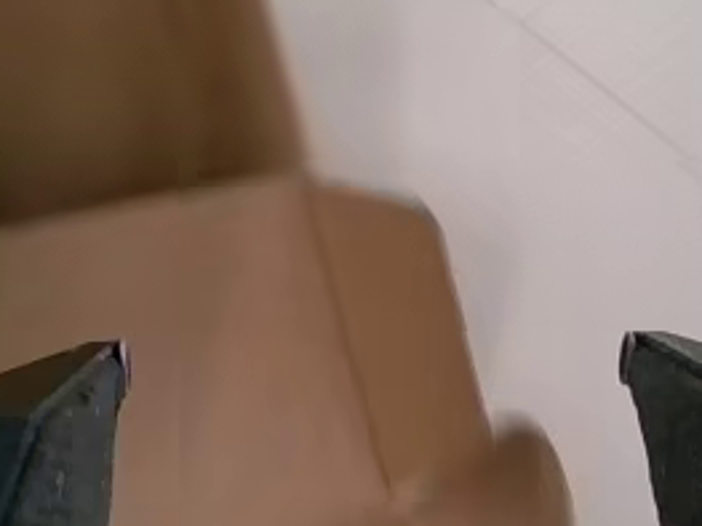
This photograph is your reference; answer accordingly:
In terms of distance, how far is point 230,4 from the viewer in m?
0.29

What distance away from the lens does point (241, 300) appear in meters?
0.26

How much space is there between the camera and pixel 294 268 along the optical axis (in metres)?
0.27

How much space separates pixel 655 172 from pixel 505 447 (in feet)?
0.59

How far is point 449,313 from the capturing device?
263 mm

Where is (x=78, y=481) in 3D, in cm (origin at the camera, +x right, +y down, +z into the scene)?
(-2.1, 1.7, 8.2)

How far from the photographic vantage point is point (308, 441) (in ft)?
0.86

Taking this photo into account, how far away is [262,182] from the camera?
0.27 m

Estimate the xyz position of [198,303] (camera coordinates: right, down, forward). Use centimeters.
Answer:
(-3.7, 1.0, 25.4)

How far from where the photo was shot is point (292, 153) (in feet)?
0.92

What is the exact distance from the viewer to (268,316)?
0.26 meters

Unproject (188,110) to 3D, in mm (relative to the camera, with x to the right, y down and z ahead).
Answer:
(-48, -44, 307)

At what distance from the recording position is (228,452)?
25.0cm
